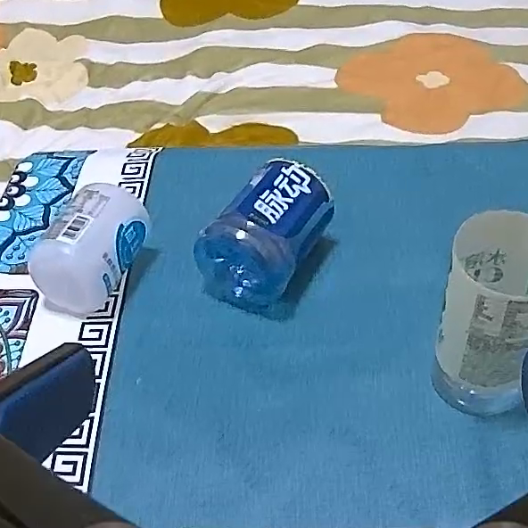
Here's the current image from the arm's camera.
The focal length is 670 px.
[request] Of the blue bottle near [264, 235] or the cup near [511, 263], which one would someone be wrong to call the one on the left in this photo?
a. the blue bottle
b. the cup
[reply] b
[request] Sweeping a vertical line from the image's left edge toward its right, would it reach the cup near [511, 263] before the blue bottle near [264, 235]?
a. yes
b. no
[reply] b
